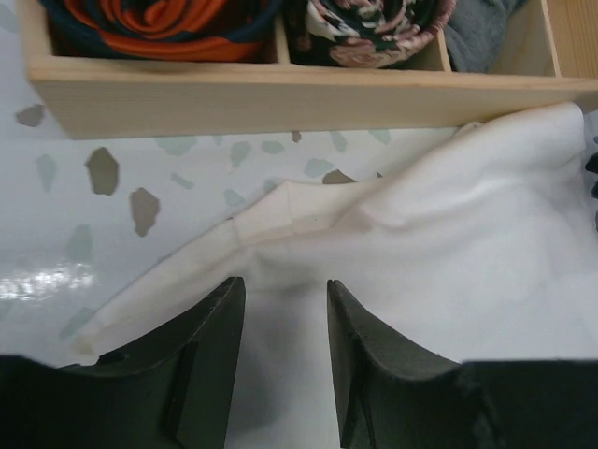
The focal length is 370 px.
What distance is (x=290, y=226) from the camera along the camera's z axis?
0.590 ft

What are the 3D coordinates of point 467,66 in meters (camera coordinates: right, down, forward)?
(0.080, -0.079, 0.177)

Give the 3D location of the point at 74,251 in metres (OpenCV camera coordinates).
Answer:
(-0.094, 0.010, 0.147)

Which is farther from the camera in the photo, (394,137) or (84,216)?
(394,137)

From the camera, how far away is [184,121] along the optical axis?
0.500 ft

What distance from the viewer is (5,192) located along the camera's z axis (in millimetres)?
141

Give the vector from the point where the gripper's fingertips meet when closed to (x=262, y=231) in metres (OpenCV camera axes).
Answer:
(-0.012, -0.023, 0.027)

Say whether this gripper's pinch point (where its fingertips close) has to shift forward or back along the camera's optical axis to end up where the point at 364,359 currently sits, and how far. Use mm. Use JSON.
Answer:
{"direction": "back", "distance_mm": 75}

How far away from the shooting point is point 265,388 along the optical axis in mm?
161

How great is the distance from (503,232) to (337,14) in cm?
15.4

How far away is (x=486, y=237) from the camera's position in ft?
0.668

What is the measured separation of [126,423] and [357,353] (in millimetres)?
45

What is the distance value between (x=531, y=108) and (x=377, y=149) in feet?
0.307

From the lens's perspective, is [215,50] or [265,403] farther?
[265,403]

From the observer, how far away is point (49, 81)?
0.107 metres

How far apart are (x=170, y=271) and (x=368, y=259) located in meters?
0.091

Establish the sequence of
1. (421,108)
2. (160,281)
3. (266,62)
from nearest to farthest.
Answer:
1. (266,62)
2. (160,281)
3. (421,108)

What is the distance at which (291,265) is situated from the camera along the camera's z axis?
16.7cm

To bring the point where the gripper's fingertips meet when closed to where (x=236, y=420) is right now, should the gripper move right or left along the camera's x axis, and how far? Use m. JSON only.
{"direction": "left", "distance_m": 0.021}

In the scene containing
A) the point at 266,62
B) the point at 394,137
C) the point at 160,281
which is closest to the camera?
the point at 266,62

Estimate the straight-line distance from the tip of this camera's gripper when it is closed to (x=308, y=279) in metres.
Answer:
0.023

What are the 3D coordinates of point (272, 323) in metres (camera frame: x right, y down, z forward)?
(-0.015, 0.044, 0.166)

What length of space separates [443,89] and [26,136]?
0.580 ft

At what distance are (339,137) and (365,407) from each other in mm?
156

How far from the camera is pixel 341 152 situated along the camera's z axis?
197 millimetres

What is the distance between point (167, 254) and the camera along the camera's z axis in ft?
0.524
